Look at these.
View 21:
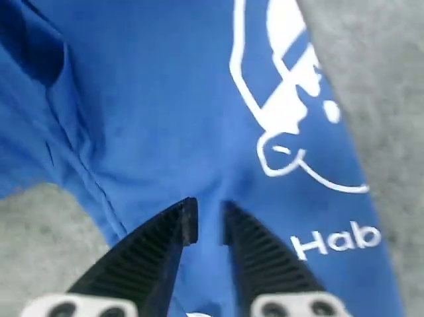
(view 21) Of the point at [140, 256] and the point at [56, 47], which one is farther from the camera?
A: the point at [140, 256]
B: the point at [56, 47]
B

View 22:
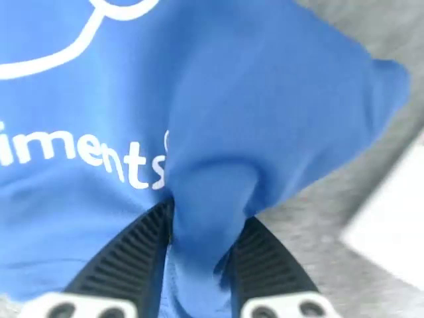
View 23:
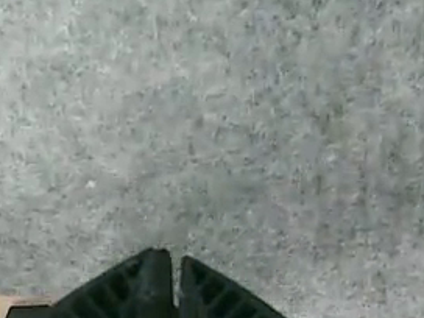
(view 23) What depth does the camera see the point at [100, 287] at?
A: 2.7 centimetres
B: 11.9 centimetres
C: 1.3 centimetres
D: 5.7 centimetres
B

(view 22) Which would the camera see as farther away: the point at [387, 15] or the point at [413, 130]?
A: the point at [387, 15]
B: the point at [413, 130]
B

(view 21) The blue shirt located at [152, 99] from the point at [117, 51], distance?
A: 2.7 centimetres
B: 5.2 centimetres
A

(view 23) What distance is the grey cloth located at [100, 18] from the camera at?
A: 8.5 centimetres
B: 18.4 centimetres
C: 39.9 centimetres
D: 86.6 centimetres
B

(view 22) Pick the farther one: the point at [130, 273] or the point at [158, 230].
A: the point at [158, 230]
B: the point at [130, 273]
A

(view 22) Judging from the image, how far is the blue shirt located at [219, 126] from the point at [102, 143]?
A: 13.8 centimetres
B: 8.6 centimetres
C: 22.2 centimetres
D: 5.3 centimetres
D

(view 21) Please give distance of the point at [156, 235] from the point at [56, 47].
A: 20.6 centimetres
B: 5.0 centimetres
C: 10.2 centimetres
C

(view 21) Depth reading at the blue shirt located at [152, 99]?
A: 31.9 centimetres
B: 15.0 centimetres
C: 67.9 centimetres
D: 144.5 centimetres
B

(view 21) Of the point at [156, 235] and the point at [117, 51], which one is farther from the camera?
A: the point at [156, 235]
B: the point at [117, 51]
B

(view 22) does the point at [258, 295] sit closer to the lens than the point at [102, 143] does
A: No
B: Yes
B

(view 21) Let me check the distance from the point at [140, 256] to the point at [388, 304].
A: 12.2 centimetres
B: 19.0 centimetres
B

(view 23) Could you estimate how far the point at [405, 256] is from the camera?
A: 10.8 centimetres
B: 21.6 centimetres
B

